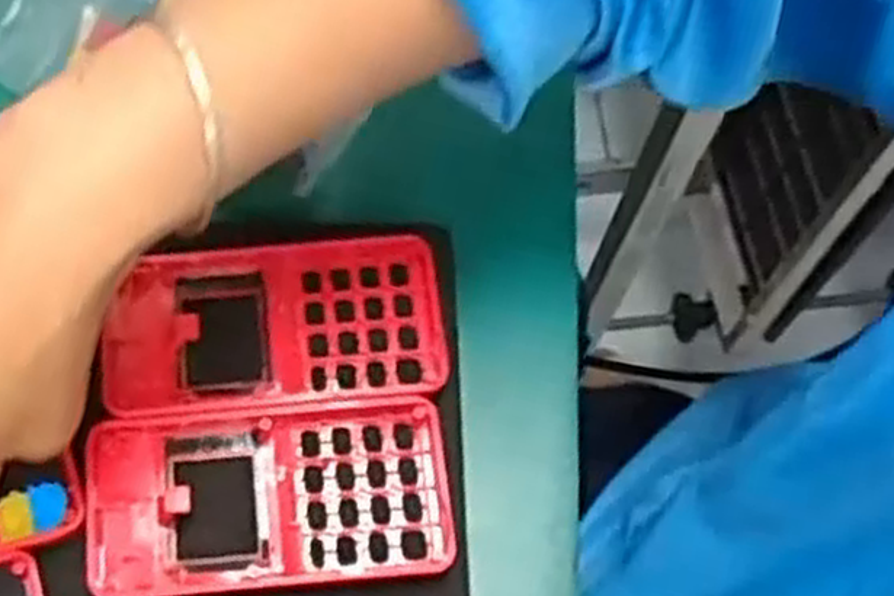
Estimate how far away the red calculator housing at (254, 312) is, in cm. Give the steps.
Opposite edges: (100, 347), (447, 314)
Real size ~ 12.7 cm
Size in pixels = sqrt((447 - 100)**2 + (347 - 314)**2) = 349 px
Focal length ~ 1150 px
Depth = focal length * real size / size in pixels = 1150 * 12.7 / 349 = 41.8 cm
